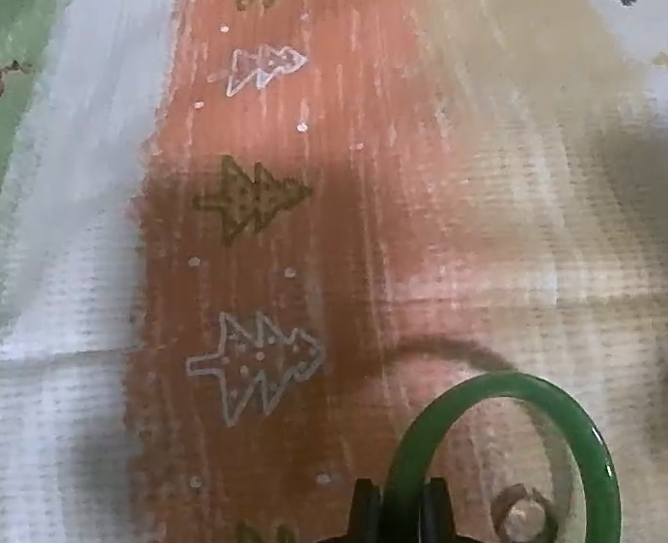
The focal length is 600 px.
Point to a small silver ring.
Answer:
(529, 525)

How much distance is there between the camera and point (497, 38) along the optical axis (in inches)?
9.98

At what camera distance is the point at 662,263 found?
0.638 ft

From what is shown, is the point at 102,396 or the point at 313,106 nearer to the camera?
the point at 102,396

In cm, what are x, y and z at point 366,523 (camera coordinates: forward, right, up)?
(9.9, 0.5, -4.4)

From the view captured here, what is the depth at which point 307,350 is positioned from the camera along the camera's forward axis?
7.33 inches

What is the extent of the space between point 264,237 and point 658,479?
0.511 feet

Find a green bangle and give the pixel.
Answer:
[592, 472]

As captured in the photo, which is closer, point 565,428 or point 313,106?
point 565,428

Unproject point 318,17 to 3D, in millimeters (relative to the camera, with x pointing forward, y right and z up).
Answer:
(265, -10, 121)

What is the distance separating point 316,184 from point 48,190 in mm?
113

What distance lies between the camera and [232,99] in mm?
241

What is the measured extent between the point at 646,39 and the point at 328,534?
0.27 metres

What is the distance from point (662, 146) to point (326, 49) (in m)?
0.15

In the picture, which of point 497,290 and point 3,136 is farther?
point 3,136

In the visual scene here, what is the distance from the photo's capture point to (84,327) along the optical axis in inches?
7.68

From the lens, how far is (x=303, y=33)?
0.26m

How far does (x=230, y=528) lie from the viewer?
0.527 feet

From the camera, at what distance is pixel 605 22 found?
0.26m

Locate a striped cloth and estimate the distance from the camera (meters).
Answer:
[1,200], 0.230 meters
